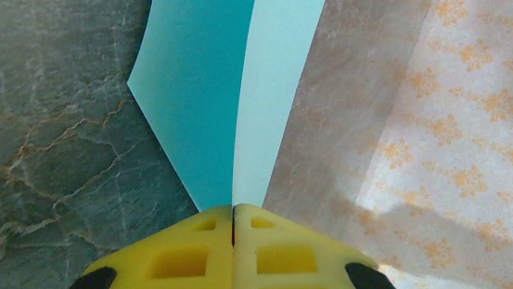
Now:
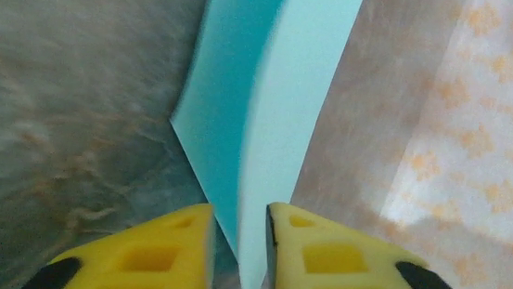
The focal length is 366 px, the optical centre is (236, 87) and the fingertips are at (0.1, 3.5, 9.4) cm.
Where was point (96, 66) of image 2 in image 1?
[16, 62]
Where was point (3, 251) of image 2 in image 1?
out of view
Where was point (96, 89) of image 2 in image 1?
[19, 89]
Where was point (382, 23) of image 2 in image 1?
[352, 14]
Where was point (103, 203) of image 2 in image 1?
[38, 215]
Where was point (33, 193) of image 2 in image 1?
out of view
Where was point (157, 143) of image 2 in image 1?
[102, 146]
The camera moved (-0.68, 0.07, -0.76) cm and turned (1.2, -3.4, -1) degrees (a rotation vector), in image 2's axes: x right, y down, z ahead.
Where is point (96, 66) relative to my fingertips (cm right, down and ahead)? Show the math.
Match in image 1: (16, 62)
Lens distortion: small
Corrected for the turn = (16, 62) rotated by (-1.2, 3.4, 1) degrees = (45, 67)
Parallax in x = 45 − 96 = -51 px
Pixels from centre = 45 − 236 = -191 px
Depth = (focal length × move right − pixels from centre × move ahead) ÷ parallax = (366 × (-0.68) − (-191) × (-0.76)) ÷ (-51) = (-248.88 − 145.16) ÷ (-51) = -394.04 ÷ (-51) = 7.7 cm
Right of the camera = (x − centre x) × depth ÷ focal length = (96 − 236) × 7.7 ÷ 366 = -2.9 cm
Down from the camera = (y − centre y) × depth ÷ focal length = (66 − 87) × 7.7 ÷ 366 = -0.4 cm
Offset = (right, down, depth) − fingertips = (-2.9, -0.4, 7.7) − (0.1, 3.5, 9.4) = (-3.0, -3.9, -1.7) cm
Between the fingers? no
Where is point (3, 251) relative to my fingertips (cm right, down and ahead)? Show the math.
Match in image 1: out of view, so can't triangulate
Depth by eye ≈ 7.4 cm
Right of the camera = (x − centre x) × depth ÷ focal length = (3 − 236) × 7.4 ÷ 366 = -4.7 cm
Down from the camera = (y − centre y) × depth ÷ focal length = (251 − 87) × 7.4 ÷ 366 = 3.3 cm
Offset = (right, down, depth) − fingertips = (-4.7, 3.3, 7.4) − (0.1, 3.5, 9.4) = (-4.8, -0.2, -2.0) cm
Between the fingers? maybe
